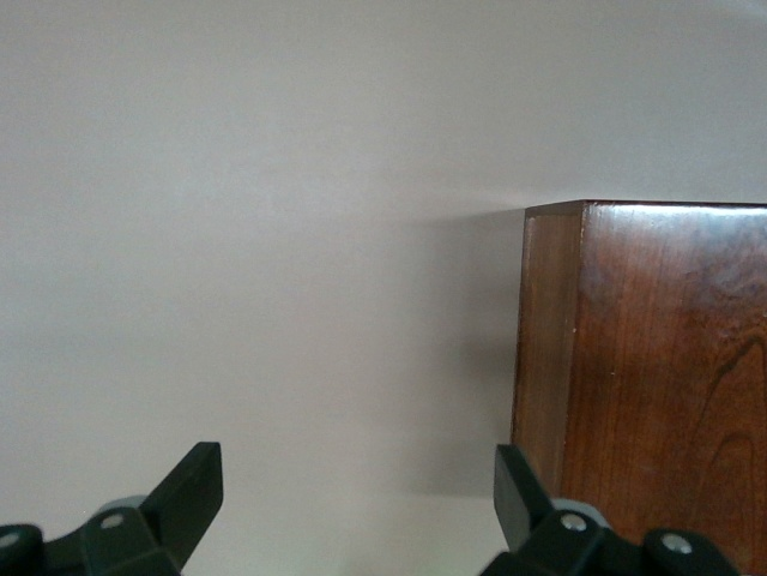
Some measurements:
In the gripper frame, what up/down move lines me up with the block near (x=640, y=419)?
Down 74 millimetres.
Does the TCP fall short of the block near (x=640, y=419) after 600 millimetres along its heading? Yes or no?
No.
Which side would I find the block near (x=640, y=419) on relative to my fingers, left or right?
Right.
